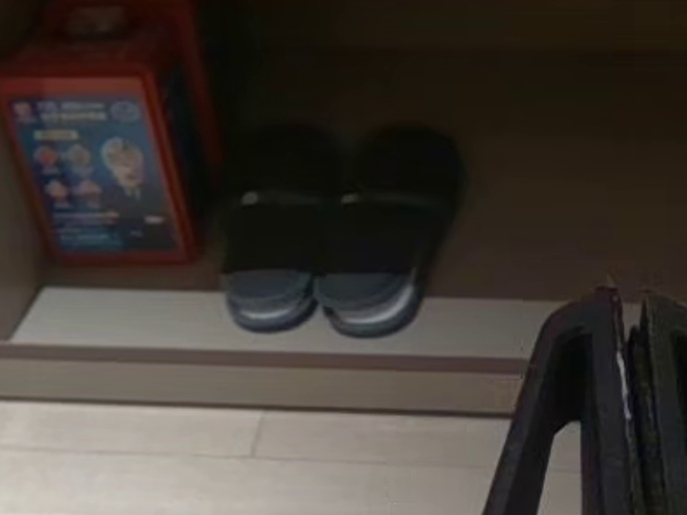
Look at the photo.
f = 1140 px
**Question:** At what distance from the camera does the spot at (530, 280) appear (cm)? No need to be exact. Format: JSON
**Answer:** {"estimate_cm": 101}

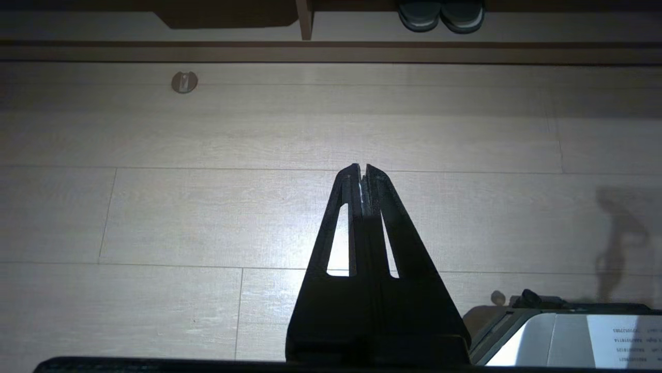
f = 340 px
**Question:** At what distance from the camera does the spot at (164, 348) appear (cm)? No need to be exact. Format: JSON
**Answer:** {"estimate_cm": 61}

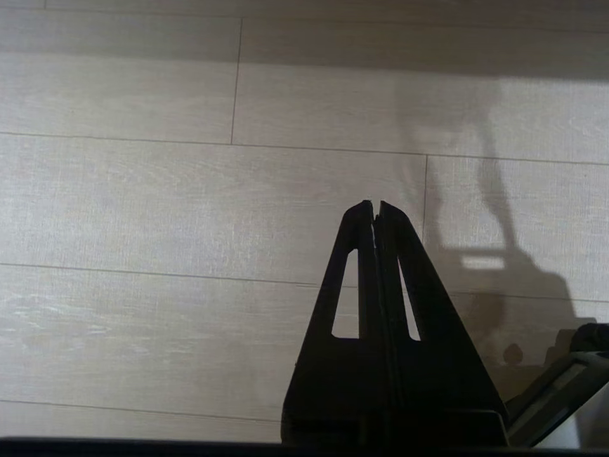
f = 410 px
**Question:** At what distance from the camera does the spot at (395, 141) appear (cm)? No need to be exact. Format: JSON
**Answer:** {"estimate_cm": 60}

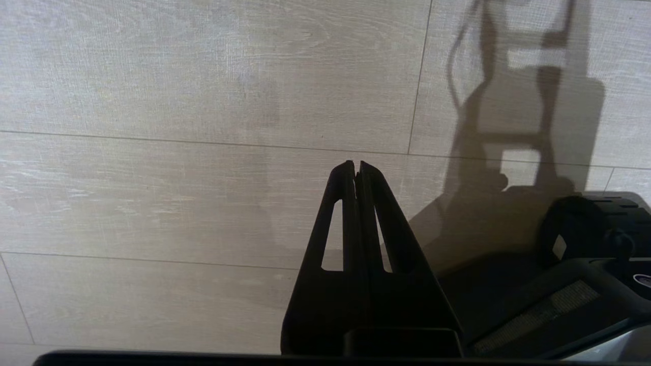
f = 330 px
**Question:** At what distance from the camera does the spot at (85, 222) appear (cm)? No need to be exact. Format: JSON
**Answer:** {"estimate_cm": 50}

